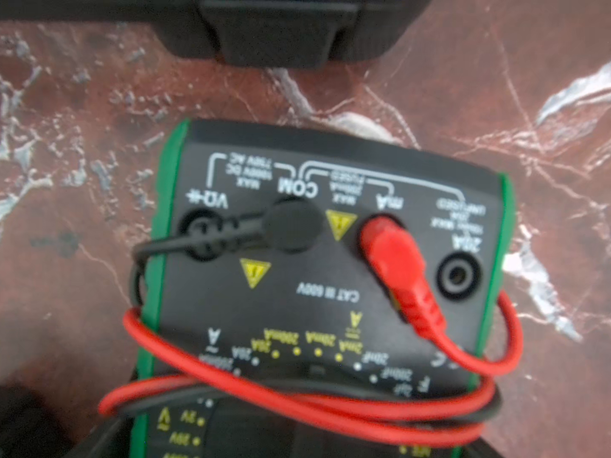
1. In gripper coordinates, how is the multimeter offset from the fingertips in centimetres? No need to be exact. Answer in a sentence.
The TCP reaches the multimeter after a tool-frame translation of 0 cm to the left, 5 cm up and 1 cm back.
